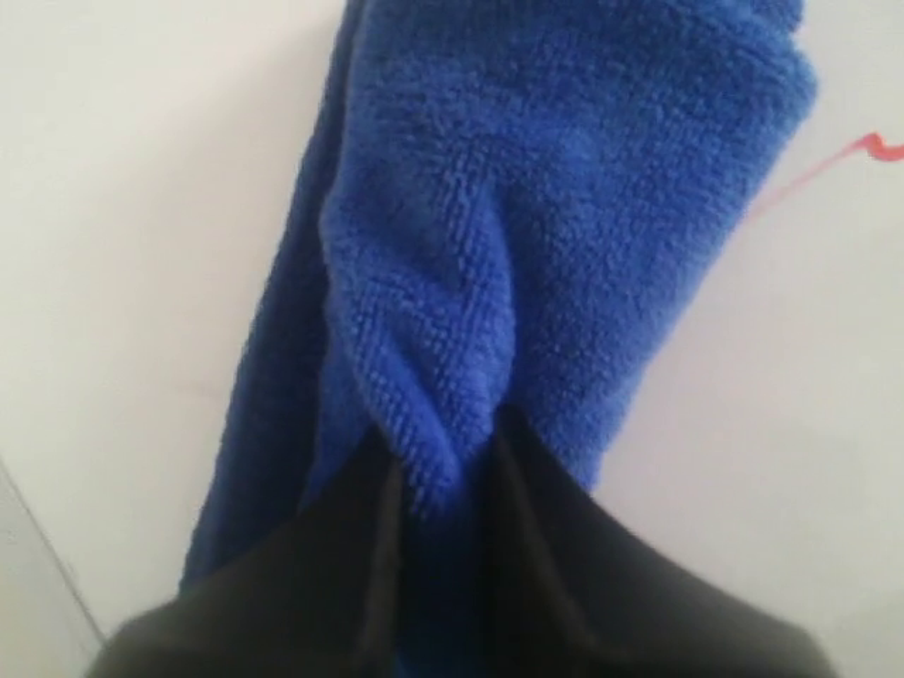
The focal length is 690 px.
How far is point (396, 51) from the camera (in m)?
0.122
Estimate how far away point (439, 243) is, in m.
0.113
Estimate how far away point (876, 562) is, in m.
0.132
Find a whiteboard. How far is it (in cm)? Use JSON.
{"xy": [156, 119], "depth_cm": 15.9}
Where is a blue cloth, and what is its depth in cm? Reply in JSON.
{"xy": [528, 177], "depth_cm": 11.5}
